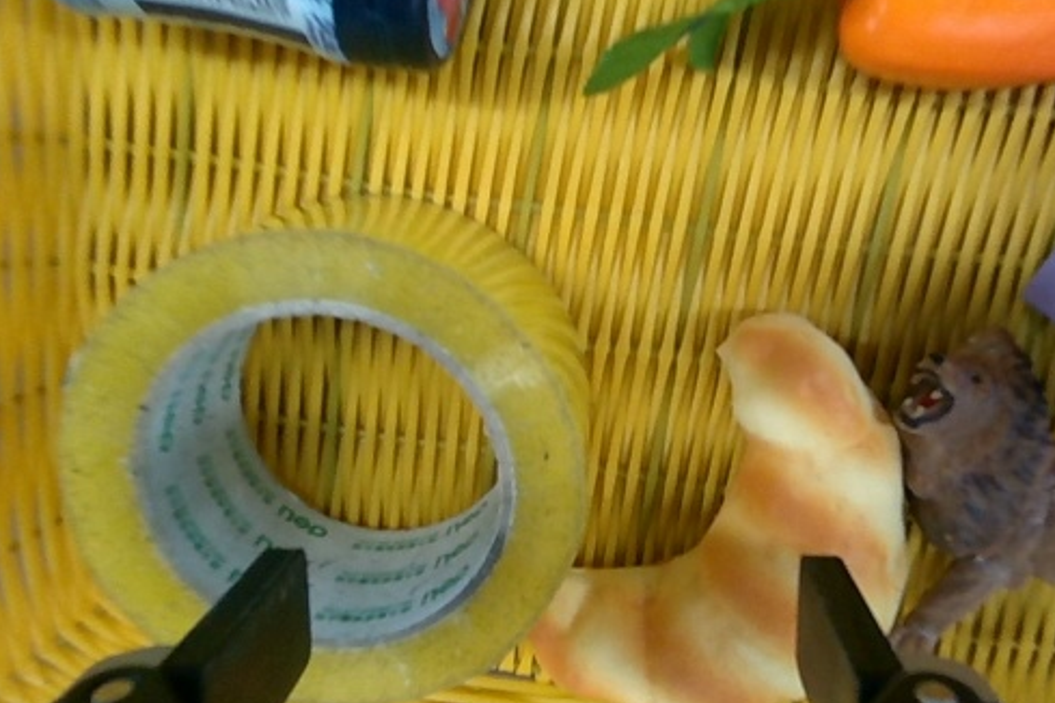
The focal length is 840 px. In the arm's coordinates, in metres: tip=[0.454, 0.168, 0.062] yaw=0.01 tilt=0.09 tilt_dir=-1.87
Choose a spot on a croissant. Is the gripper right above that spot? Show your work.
Croissant: at (751, 548)
Where the gripper would land: (567, 531)
Offset right in the picture ~ 0.043 m
Offset up in the picture ~ -0.015 m
Picture right, in the arm's axes = (cos(yaw), sin(yaw)) = (cos(0.01), sin(0.01)) = (1.000, 0.010)
Picture up, in the arm's axes = (-sin(yaw), cos(yaw)) = (-0.010, 1.000)
Move = offset right * picture right + offset up * picture up = 0.043 * (1.000, 0.010) + (-0.015) * (-0.010, 1.000) = (0.043, -0.015) m
Goal = tip + move = (0.454, 0.168) + (0.043, -0.015) = (0.497, 0.153) m
Distance to move = sqrt(0.043**2 + (-0.015)**2) = 0.046 m
Lined up (within 0.02 m)? 0.046 >= 0.02, so no
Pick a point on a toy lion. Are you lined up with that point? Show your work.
Toy lion: at (1053, 527)
Where the gripper would land: (567, 531)
Offset right in the picture ~ 0.113 m
Offset up in the picture ~ -0.008 m
Picture right, in the arm's axes = (cos(yaw), sin(yaw)) = (cos(0.01), sin(0.01)) = (1.000, 0.010)
Picture up, in the arm's axes = (-sin(yaw), cos(yaw)) = (-0.010, 1.000)
Move = offset right * picture right + offset up * picture up = 0.113 * (1.000, 0.010) + (-0.008) * (-0.010, 1.000) = (0.113, -0.007) m
Goal = tip + move = (0.454, 0.168) + (0.113, -0.007) = (0.567, 0.161) m
Distance to move = sqrt(0.113**2 + (-0.007)**2) = 0.113 m
Lined up (within 0.02 m)? 0.113 >= 0.02, so no
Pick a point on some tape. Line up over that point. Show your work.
Tape: at (320, 462)
Where the gripper would land: (567, 531)
Offset right in the picture ~ -0.073 m
Offset up in the picture ~ -0.007 m, ignoring height (the point only appears above the landing spot because of the viewpoint)
Picture right, in the arm's axes = (cos(yaw), sin(yaw)) = (cos(0.01), sin(0.01)) = (1.000, 0.010)
Picture up, in the arm's axes = (-sin(yaw), cos(yaw)) = (-0.010, 1.000)
Move = offset right * picture right + offset up * picture up = -0.073 * (1.000, 0.010) + (-0.007) * (-0.010, 1.000) = (-0.073, -0.008) m
Goal = tip + move = (0.454, 0.168) + (-0.073, -0.008) = (0.381, 0.160) m
Distance to move = sqrt((-0.073)**2 + (-0.008)**2) = 0.073 m
Lined up before the move (within 0.02 m)? 0.073 >= 0.02, so no
